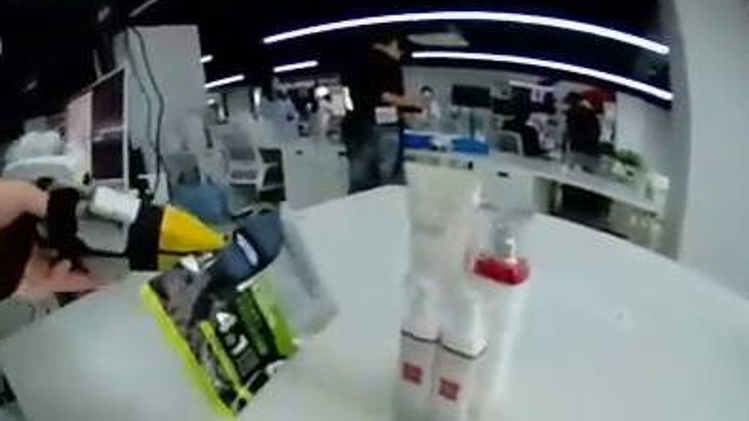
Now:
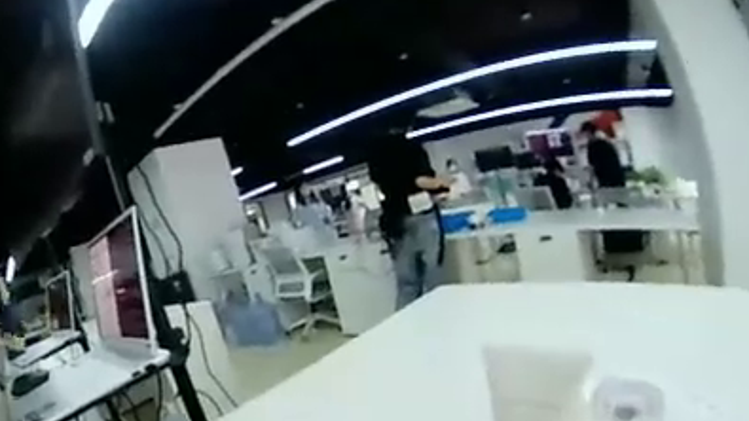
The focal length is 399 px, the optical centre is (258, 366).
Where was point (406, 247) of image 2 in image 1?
[364, 153]
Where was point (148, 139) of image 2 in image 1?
[126, 17]
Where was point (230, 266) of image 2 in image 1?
[184, 148]
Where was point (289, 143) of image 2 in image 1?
[265, 40]
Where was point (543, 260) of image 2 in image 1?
[495, 193]
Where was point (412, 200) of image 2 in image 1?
[378, 111]
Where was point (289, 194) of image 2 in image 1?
[254, 89]
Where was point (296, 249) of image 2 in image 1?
[255, 138]
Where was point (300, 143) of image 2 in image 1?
[276, 41]
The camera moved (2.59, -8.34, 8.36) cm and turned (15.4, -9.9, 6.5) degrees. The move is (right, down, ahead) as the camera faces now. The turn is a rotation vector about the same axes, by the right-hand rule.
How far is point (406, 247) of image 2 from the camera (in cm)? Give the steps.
Match in image 1: (364, 153)
Lens distortion: too large to triangulate
Estimated depth ≈ 222.6 cm
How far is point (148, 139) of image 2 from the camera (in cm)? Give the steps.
Match in image 1: (126, 17)
Lens distortion: too large to triangulate
Estimated depth ≈ 414.5 cm
